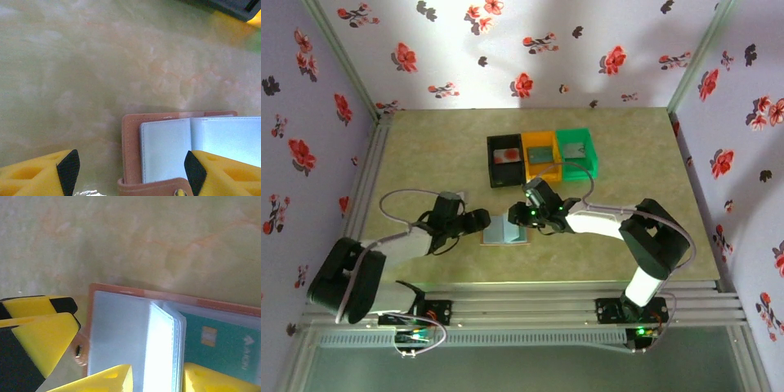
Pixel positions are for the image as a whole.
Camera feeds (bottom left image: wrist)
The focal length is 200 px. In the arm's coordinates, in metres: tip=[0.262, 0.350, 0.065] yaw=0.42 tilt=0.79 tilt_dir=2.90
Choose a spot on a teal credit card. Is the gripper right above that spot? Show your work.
Teal credit card: at (225, 345)
Where the gripper would land: (169, 366)
Error right in the image ≈ 0.017 m
Error up in the image ≈ 0.007 m
Image right, in the arm's axes = (cos(yaw), sin(yaw)) = (cos(0.42), sin(0.42)) = (0.913, 0.408)
Image up, in the arm's axes = (-sin(yaw), cos(yaw)) = (-0.408, 0.913)
Move = error right · image right + error up · image up = 0.017 · (0.913, 0.408) + 0.007 · (-0.408, 0.913) = (0.013, 0.013) m
Target = tip + move = (0.262, 0.350) + (0.013, 0.013) = (0.275, 0.363) m
Length of the move = √(0.013² + 0.013²) = 0.018 m
Lined up (within 0.02 m)? 0.018 < 0.02, so yes
